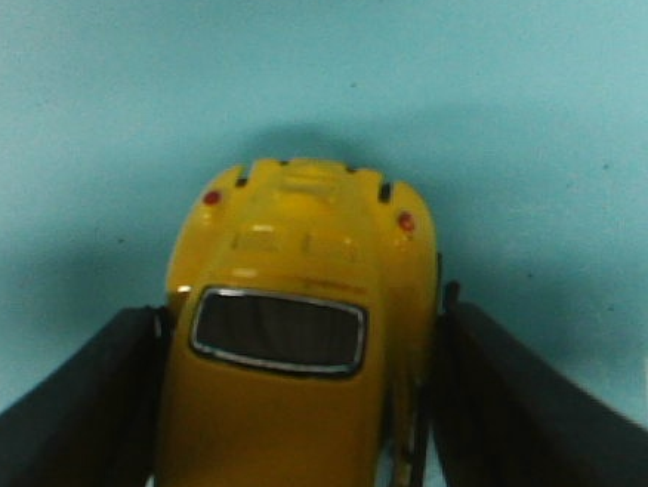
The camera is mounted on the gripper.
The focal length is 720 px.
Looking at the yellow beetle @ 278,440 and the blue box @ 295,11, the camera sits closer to the yellow beetle.
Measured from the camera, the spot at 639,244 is 0.163 meters away.
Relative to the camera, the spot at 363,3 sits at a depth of 0.161 meters.
